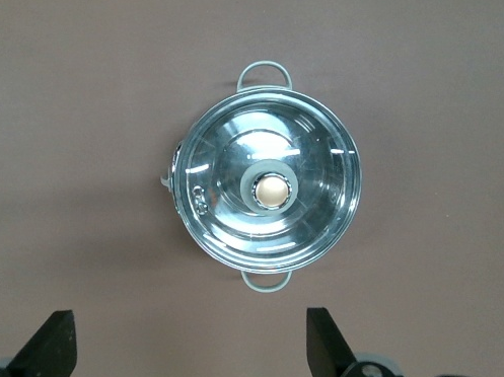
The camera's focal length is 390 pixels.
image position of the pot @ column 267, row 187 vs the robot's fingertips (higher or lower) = higher
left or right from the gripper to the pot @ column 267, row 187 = right
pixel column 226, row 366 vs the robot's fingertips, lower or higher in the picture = lower
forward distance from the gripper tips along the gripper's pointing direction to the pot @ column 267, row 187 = 29.5 centimetres
